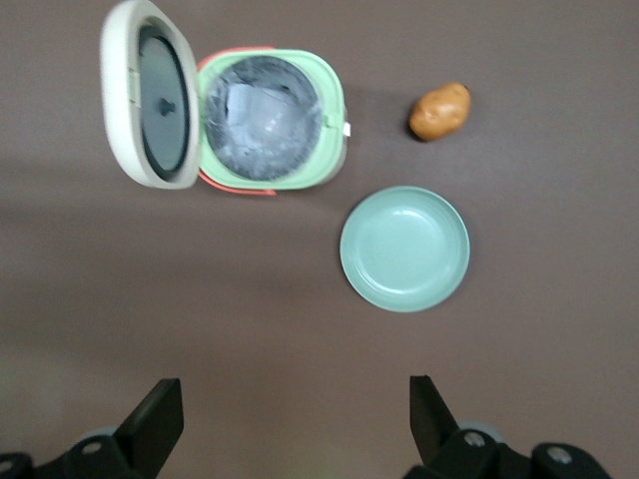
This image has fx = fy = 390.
Query: How distant is the lid near x=150, y=74 from the gripper fingertips? Report lengths in centimeters. Digits only.
Result: 33.1
